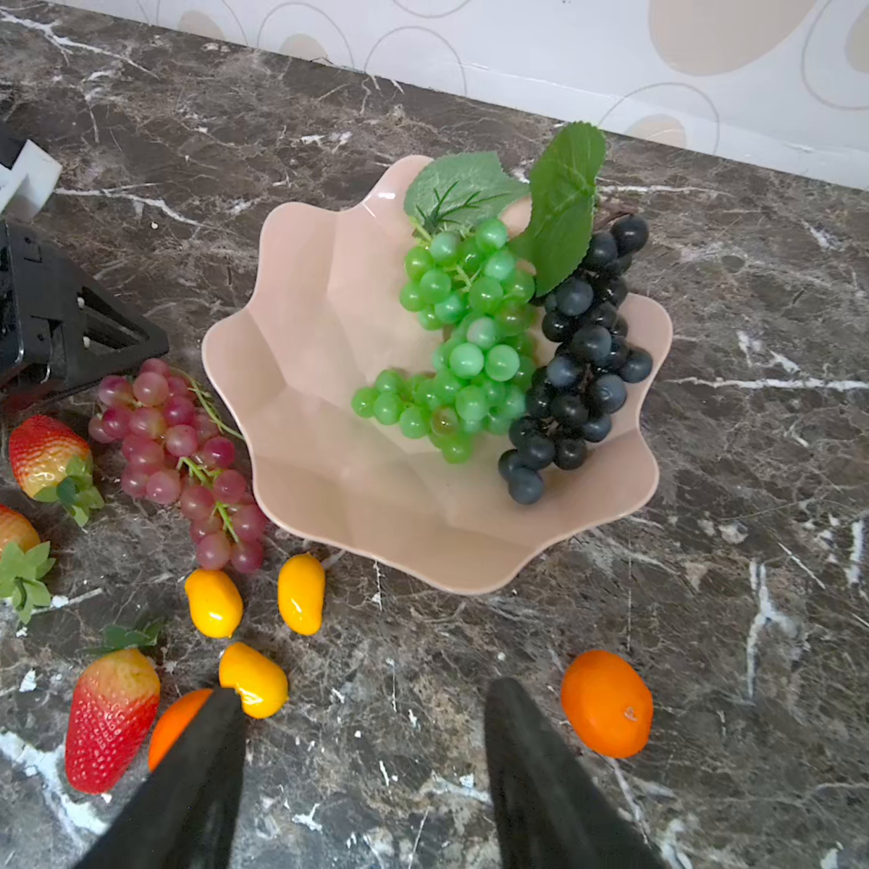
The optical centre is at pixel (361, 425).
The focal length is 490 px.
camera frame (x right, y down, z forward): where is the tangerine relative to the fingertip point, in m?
[0.116, 0.071, 0.137]

